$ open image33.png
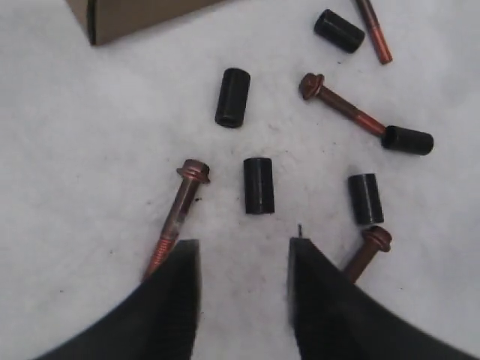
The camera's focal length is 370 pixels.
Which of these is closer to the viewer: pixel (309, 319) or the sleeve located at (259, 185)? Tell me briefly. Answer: That would be pixel (309, 319).
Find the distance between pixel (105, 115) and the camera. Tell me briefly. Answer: That's 210 mm.
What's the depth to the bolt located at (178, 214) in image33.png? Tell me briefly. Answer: Maybe 204 mm.
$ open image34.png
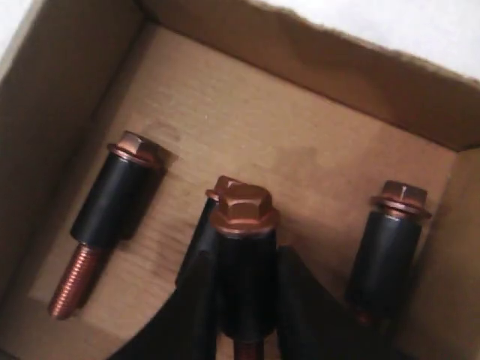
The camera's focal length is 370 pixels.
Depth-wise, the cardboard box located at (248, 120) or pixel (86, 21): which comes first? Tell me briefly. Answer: Going with pixel (86, 21).
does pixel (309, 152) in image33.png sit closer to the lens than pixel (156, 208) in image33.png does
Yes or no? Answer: no
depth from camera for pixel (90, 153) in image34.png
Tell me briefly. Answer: About 160 mm.
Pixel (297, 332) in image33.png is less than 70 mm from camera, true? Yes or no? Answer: no
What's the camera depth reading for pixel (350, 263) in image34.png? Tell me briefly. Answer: Estimated at 152 mm.
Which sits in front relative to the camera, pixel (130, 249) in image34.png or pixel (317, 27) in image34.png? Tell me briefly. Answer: Pixel (317, 27) in image34.png.
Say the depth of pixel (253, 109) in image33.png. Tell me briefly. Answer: Roughly 245 mm.
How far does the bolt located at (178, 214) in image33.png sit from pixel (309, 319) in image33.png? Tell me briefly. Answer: About 122 mm apart.
